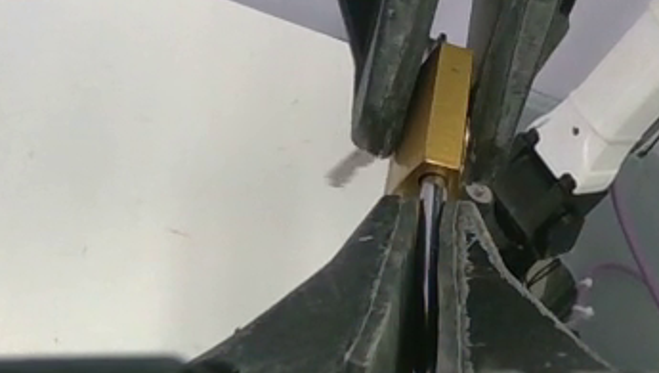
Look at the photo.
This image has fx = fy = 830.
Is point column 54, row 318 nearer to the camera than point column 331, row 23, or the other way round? point column 54, row 318
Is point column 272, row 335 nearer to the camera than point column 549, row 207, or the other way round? point column 272, row 335
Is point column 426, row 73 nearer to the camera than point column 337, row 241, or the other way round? point column 426, row 73
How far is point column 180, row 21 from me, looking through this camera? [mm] 787
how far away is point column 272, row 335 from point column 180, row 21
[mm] 731
